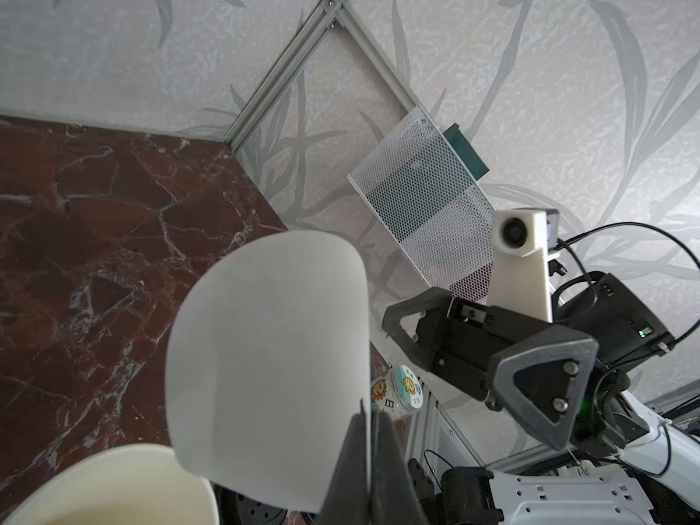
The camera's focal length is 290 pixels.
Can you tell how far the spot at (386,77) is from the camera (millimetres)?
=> approx. 582 mm
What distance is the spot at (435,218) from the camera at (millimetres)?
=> approx. 557 mm
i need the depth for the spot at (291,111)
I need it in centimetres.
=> approx. 69.8 cm
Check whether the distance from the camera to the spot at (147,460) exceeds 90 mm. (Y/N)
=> Y
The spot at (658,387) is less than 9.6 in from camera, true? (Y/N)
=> N
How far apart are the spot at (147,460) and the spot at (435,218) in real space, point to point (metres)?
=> approx. 0.511 m
